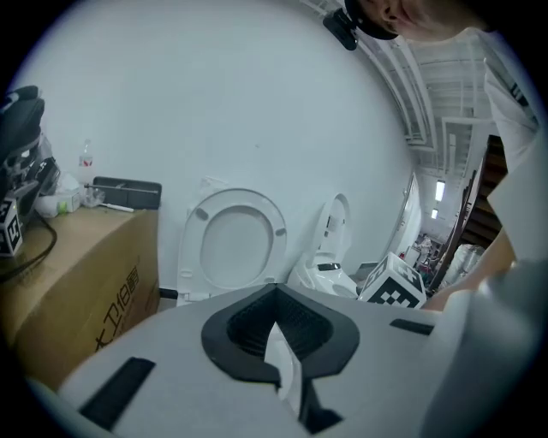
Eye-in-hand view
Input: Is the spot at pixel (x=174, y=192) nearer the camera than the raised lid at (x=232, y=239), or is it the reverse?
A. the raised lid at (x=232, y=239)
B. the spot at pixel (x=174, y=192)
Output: A.
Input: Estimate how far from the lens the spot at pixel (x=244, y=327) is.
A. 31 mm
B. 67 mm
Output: B.
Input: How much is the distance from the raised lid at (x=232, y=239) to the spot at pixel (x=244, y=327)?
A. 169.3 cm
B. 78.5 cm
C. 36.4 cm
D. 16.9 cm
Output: C.
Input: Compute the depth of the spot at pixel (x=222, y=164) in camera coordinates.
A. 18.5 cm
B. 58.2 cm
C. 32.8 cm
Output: B.
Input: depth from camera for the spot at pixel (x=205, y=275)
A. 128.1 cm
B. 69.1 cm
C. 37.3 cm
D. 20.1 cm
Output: C.
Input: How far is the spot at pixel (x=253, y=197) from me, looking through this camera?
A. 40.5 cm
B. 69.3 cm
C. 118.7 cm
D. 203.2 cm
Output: A.
